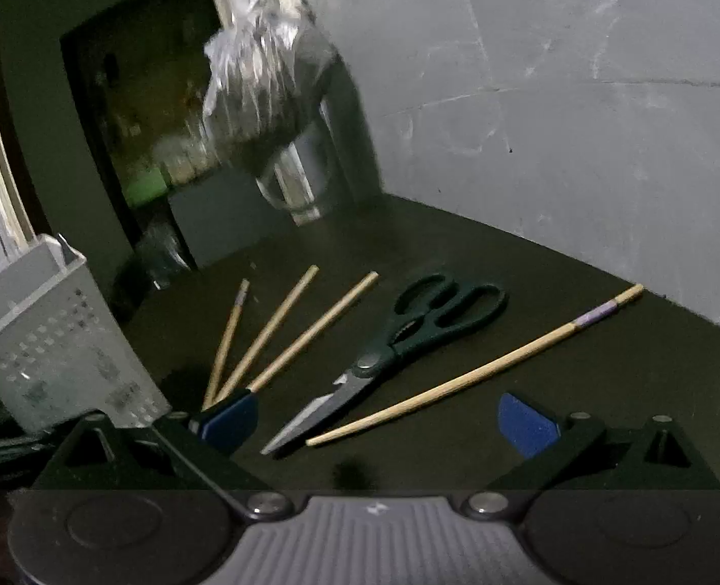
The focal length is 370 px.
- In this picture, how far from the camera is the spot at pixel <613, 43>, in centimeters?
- Approx. 14.6 centimeters.
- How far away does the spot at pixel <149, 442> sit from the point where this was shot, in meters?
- Approx. 0.076 meters.
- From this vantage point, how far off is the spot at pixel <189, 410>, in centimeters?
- Approx. 27.1 centimeters.
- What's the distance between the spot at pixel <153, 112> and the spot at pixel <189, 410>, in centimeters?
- Approx. 199.6 centimeters.
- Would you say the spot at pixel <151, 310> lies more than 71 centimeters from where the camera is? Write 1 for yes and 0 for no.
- 0
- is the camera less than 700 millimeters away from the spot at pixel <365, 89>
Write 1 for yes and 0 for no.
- 1
